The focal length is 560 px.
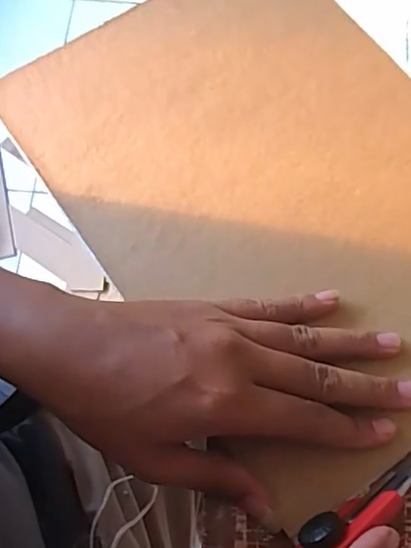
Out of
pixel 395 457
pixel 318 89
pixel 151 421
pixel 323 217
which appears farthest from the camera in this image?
pixel 318 89

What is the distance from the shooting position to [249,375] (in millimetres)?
260

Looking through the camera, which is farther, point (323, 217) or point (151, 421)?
point (323, 217)

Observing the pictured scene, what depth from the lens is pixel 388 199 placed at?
13.62 inches

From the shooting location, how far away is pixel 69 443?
451mm

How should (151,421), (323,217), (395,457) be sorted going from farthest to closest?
(323,217) > (395,457) > (151,421)

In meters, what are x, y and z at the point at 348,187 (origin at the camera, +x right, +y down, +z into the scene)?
(0.087, -0.050, 0.350)

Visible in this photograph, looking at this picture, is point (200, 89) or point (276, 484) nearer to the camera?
point (276, 484)

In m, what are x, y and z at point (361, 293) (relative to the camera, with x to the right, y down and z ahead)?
(0.090, 0.012, 0.319)

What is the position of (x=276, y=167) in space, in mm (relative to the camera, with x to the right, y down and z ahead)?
(45, -64, 364)

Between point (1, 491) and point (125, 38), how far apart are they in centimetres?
31.9

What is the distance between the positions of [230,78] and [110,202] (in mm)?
117

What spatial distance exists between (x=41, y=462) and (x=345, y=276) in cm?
28.8

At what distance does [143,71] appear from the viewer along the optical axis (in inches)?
15.94

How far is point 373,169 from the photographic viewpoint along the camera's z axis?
1.162 feet

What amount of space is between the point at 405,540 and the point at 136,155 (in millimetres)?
278

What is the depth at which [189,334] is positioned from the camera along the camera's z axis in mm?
268

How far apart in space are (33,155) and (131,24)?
120 mm

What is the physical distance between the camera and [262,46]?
0.407 m

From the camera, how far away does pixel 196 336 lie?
26.6 centimetres

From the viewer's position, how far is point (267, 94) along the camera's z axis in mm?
388

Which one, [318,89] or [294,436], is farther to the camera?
[318,89]

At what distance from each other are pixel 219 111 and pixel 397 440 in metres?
0.235
